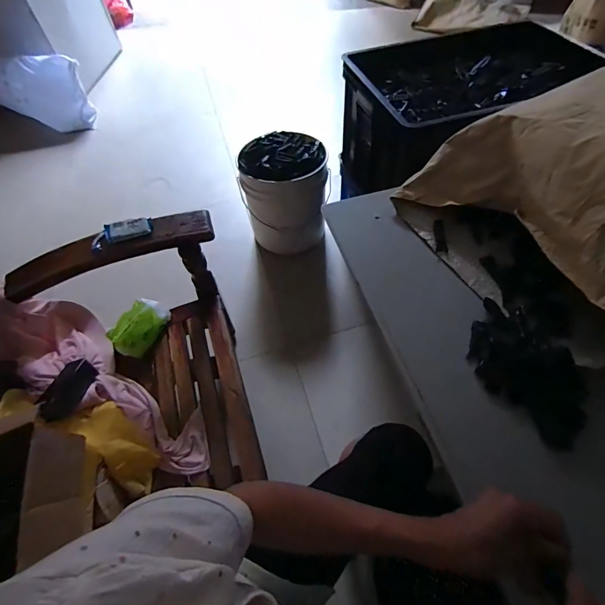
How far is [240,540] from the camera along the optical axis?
31.9 cm

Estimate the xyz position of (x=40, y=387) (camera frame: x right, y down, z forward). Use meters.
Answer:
(-0.540, 0.175, 0.728)

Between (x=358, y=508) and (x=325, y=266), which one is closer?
(x=358, y=508)

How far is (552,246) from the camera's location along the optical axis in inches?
17.50

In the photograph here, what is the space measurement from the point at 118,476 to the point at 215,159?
138.7cm

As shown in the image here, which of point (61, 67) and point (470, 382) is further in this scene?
point (61, 67)

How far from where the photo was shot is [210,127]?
5.422 ft

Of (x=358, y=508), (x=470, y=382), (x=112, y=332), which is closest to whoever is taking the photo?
(x=358, y=508)

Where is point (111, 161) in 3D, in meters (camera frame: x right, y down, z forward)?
(-0.855, -0.632, 1.581)

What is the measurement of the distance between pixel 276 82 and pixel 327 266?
1.34 m

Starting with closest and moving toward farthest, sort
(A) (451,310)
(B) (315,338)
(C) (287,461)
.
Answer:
(A) (451,310)
(C) (287,461)
(B) (315,338)

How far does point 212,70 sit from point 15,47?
0.86 metres

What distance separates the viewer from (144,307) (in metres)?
0.78

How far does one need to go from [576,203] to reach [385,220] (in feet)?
0.94

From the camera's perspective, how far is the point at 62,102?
4.906ft

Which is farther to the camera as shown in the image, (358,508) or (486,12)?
(486,12)

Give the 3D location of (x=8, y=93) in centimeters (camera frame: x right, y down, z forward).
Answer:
(-117.4, -83.3, 141.1)

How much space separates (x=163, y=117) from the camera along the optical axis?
166.6 centimetres

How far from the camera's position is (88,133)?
61.21 inches

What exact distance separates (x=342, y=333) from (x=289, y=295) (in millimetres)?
258

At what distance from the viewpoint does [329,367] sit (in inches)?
39.34

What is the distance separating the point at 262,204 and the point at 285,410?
2.044ft

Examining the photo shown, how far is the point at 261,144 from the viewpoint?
41.39 inches
